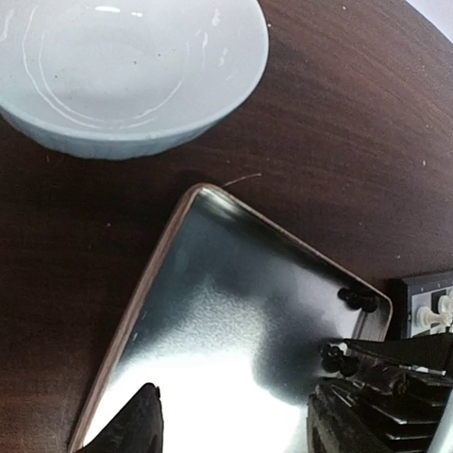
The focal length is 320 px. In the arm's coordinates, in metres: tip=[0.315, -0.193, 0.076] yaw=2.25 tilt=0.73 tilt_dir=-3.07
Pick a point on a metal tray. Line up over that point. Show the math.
Metal tray: pixel (231, 311)
Going straight down, the gripper lands at: (177, 358)
Gap right in the picture ~ 0.029 m
Gap up in the picture ~ 0.024 m
Picture right, in the arm's axes = (cos(yaw), sin(yaw)) = (cos(2.25), sin(2.25)) = (-0.628, 0.778)
Picture up, in the arm's axes = (-sin(yaw), cos(yaw)) = (-0.778, -0.628)
Move = gap right * picture right + gap up * picture up = 0.029 * (-0.628, 0.778) + 0.024 * (-0.778, -0.628) = (-0.037, 0.007) m
New position = tip + move = (0.315, -0.193) + (-0.037, 0.007) = (0.278, -0.186) m
Length of the move = sqrt((-0.037)**2 + 0.007**2) = 0.038 m
Lined up before moving (within 0.02 m)? 0.038 >= 0.02, so no
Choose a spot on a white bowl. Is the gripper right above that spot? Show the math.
White bowl: pixel (102, 79)
Going straight down, the gripper lands at: (177, 358)
Gap right in the picture ~ -0.050 m
Gap up in the picture ~ 0.138 m
Picture right, in the arm's axes = (cos(yaw), sin(yaw)) = (cos(2.25), sin(2.25)) = (-0.628, 0.778)
Picture up, in the arm's axes = (-sin(yaw), cos(yaw)) = (-0.778, -0.628)
Move = gap right * picture right + gap up * picture up = -0.050 * (-0.628, 0.778) + 0.138 * (-0.778, -0.628) = (-0.076, -0.126) m
New position = tip + move = (0.315, -0.193) + (-0.076, -0.126) = (0.239, -0.319) m
Length of the move = sqrt((-0.076)**2 + (-0.126)**2) = 0.147 m
Lined up (within 0.02 m)? 0.147 >= 0.02, so no
